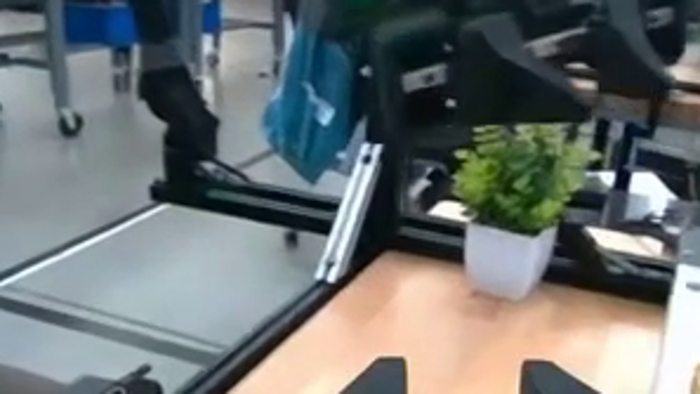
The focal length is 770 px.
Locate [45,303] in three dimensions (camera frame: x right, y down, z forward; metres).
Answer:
(-0.916, 0.325, 2.356)

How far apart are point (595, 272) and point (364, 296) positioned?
0.223 m

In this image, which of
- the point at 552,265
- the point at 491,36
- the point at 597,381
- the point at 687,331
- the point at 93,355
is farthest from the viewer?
the point at 93,355

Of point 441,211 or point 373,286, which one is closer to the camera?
point 373,286

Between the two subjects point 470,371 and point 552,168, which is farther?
point 552,168

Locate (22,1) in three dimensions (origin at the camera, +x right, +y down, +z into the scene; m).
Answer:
(-1.667, -0.991, 4.119)

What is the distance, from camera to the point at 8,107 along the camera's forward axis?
15.239 feet

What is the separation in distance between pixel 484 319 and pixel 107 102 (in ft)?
14.825

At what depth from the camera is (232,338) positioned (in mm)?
2204

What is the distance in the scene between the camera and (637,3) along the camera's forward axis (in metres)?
0.417

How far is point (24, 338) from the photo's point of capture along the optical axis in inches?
84.55

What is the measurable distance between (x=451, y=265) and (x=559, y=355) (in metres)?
0.184

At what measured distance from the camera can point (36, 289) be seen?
246.0cm

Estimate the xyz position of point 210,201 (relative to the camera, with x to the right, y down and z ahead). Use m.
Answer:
(-0.155, 0.007, 0.879)

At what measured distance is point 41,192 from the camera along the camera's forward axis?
3304 mm

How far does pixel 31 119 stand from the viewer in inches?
173.66

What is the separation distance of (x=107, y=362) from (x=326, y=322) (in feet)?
5.202

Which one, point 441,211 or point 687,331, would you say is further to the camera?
point 441,211

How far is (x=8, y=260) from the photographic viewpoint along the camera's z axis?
264.4 centimetres

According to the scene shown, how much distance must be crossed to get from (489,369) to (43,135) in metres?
3.959

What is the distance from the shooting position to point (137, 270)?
263.5 cm

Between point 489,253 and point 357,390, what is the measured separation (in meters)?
0.603

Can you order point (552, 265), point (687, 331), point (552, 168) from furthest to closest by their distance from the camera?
point (552, 265)
point (552, 168)
point (687, 331)
